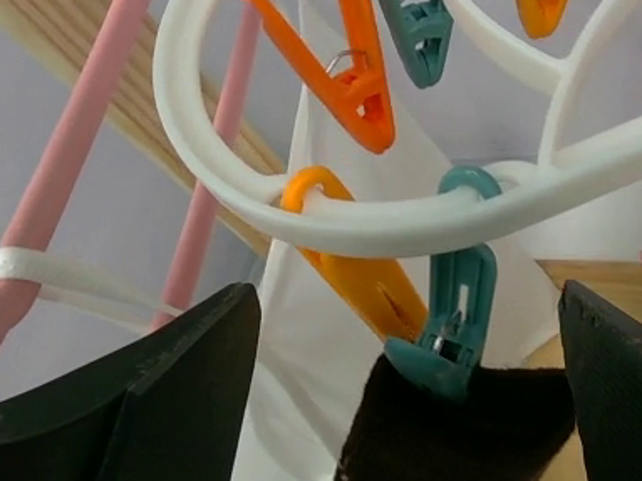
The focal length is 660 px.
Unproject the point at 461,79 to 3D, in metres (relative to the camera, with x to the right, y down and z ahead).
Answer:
(0.143, -0.163, 0.647)

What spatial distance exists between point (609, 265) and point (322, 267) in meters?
0.472

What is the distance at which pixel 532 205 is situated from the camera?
11.7 cm

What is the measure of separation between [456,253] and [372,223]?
1.8cm

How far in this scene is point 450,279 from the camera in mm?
135

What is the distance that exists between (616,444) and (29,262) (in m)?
0.152

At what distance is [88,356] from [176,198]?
0.200m

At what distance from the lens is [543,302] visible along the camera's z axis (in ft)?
1.858

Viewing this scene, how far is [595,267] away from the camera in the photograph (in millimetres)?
551

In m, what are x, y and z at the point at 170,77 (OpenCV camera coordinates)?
(-0.036, -0.039, 0.161)

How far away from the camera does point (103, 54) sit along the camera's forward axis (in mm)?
220

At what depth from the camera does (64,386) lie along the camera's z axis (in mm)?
95

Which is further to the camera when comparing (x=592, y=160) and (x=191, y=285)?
(x=191, y=285)

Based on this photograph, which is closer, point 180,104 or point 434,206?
point 434,206

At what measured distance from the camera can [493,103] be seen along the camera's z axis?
2.171 ft

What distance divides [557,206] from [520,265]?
439mm

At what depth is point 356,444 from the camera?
0.598 ft

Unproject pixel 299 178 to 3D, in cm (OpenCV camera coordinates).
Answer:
(-0.4, -1.3, 14.0)

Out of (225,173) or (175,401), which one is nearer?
(175,401)

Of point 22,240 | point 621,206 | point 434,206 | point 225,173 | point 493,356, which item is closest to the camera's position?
point 434,206

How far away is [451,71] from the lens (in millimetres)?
642

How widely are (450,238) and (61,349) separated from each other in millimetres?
636

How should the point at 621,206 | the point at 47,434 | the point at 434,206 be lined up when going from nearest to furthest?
the point at 47,434 < the point at 434,206 < the point at 621,206
